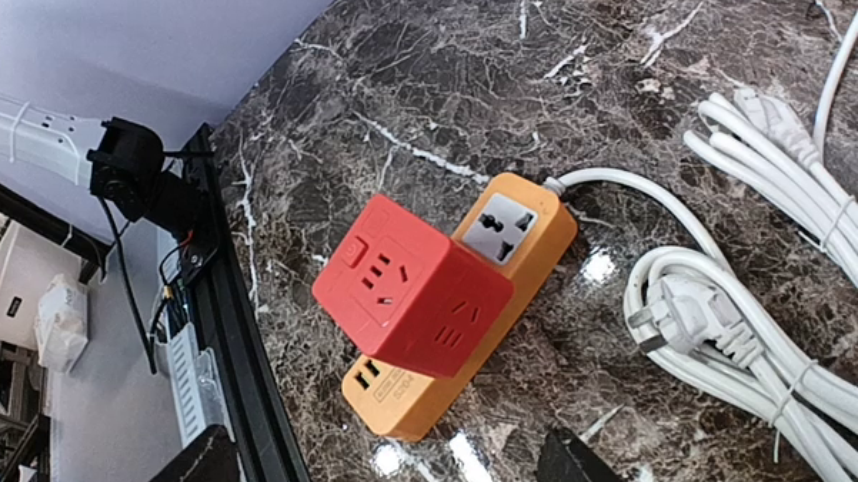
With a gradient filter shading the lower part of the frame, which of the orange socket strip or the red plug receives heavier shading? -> the orange socket strip
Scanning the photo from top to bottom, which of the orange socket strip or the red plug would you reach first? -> the red plug
